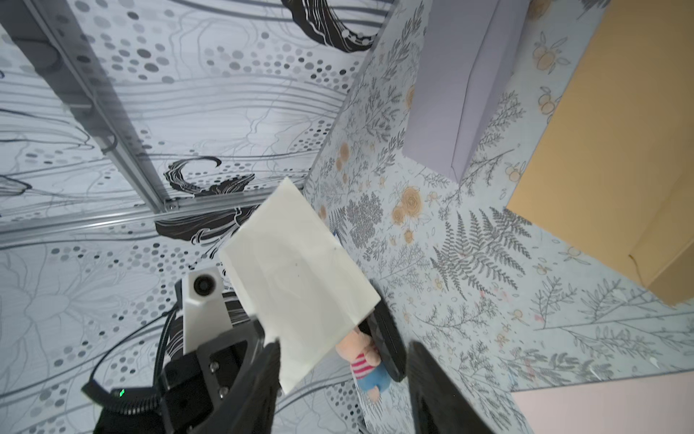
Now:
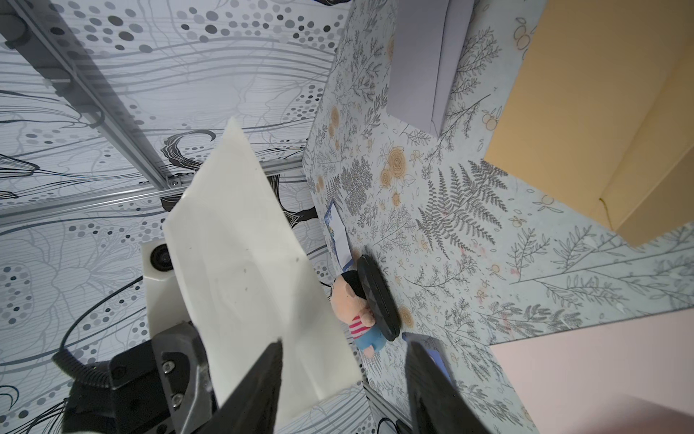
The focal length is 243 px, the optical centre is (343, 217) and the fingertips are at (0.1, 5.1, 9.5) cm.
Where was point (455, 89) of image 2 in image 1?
[477, 141]
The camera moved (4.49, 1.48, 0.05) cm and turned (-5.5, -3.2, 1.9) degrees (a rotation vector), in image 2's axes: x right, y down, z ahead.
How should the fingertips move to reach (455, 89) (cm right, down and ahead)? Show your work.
Match in image 1: (477, 141)
Lens distortion: small
Without the rotation = (477, 141) rotated by (5.5, 3.2, -1.9) degrees = (498, 106)
Shift in x = 498 - 455 = 43 px
Pixels from centre = 498 - 343 = 155 px
Depth = (focal length * move right - pixels from centre * move ahead) / shift = (243 * 4.49 - 155 * 0.05) / 43 = (1091.07 - 7.75) / 43 = 1083.32 / 43 = 25.2 cm
Right of the camera: about 11.6 cm
Down from the camera: about -12.3 cm
From the fingertips = (right, down, depth) - fingertips = (11.6, -12.3, 25.2) - (0.1, 5.1, 9.5) = (11.5, -17.4, 15.7) cm
Between the fingers? no
